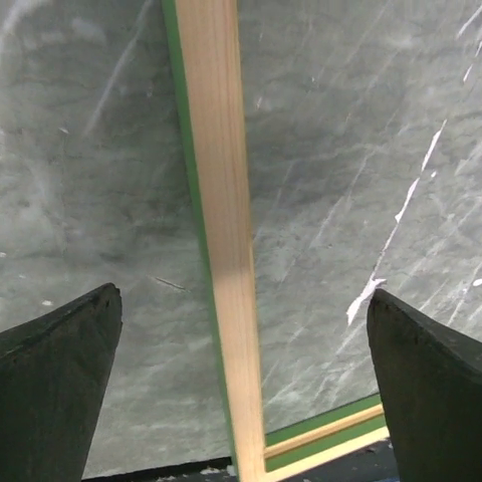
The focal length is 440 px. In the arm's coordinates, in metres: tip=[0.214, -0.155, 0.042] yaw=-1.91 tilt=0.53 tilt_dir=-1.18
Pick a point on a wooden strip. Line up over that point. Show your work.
Wooden strip: pixel (208, 27)
Where the gripper would land: (221, 258)
Gap right in the picture ≈ -0.001 m
Gap up in the picture ≈ 0.081 m
Picture right, in the arm's axes = (cos(yaw), sin(yaw)) = (cos(-1.91), sin(-1.91)) = (-0.333, -0.943)
Picture up, in the arm's axes = (-sin(yaw), cos(yaw)) = (0.943, -0.333)
Move = gap right × picture right + gap up × picture up = -0.001 × (-0.333, -0.943) + 0.081 × (0.943, -0.333) = (0.077, -0.026) m
Target = tip + move = (0.214, -0.155) + (0.077, -0.026) = (0.291, -0.181) m
Distance to move = √(0.077² + (-0.026)²) = 0.081 m
Lined up before moving (within 0.02 m)? 0.081 ≥ 0.02, so no
